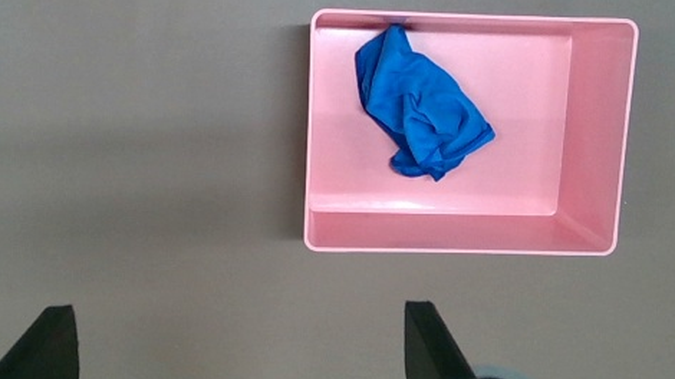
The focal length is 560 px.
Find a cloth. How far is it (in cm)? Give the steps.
Location: (410, 95)
Endpoints: (363, 45), (456, 166)
Apparent span = √((456 − 363)² + (166 − 45)²) = 153 px
Real span ≈ 17.1 cm
Depth = focal length × real span ÷ apparent span = 560 × 17.1 ÷ 153 = 62.6 cm
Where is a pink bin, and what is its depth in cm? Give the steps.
Location: (547, 79)
Endpoints: (309, 129), (625, 139)
Apparent span = √((625 − 309)² + (139 − 129)²) = 316 px
Real span ≈ 33.0 cm
Depth = focal length × real span ÷ apparent span = 560 × 33.0 ÷ 316 = 58.5 cm
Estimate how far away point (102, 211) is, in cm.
65.8
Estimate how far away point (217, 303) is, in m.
0.674
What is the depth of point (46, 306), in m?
0.672
